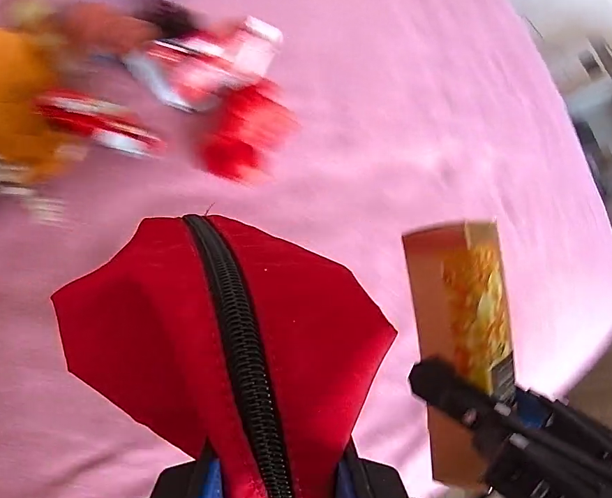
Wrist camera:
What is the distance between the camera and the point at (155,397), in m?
0.109m
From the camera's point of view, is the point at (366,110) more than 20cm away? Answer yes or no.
Yes
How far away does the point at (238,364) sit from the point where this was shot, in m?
0.105m
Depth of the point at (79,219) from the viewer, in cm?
28.3cm
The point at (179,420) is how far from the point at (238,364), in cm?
2.4cm
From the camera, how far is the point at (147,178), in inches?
12.4in
